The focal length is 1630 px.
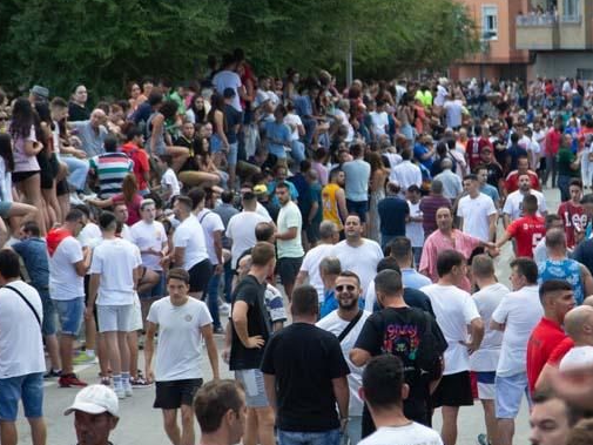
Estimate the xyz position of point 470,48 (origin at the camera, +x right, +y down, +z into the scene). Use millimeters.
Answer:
(8105, -8103, 75719)

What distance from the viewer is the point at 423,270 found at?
19.4 m

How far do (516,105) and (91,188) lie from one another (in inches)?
1681

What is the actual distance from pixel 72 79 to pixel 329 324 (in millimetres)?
19047

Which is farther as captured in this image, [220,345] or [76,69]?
[76,69]

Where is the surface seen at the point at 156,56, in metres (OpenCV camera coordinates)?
(-2.78, -3.30, 32.57)

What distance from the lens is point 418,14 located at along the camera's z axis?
3979 centimetres

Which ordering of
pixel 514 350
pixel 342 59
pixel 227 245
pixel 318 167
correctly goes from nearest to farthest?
pixel 514 350 → pixel 227 245 → pixel 318 167 → pixel 342 59

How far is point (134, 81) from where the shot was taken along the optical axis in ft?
107

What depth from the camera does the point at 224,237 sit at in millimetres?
21259

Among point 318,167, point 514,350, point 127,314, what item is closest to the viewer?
point 514,350

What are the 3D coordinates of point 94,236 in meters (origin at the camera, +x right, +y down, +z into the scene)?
(-2.33, 0.16, 18.87)

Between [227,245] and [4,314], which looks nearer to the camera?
[4,314]

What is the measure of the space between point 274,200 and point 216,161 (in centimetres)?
349

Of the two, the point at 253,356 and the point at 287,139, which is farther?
the point at 287,139

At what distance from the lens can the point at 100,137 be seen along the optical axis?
952 inches

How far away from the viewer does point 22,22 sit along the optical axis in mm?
30787

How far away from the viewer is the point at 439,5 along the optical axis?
52.2m

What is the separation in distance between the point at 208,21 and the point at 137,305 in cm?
1377

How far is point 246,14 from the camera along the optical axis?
107 ft

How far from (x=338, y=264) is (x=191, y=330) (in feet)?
4.83

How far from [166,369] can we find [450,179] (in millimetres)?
13779

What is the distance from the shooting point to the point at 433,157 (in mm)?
32670
